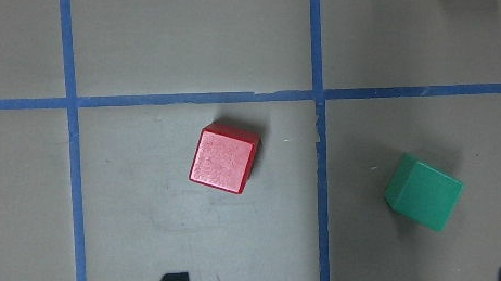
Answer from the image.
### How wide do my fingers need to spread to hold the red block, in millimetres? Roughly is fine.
Best guess: 50mm.

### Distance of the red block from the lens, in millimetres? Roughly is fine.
About 440mm.

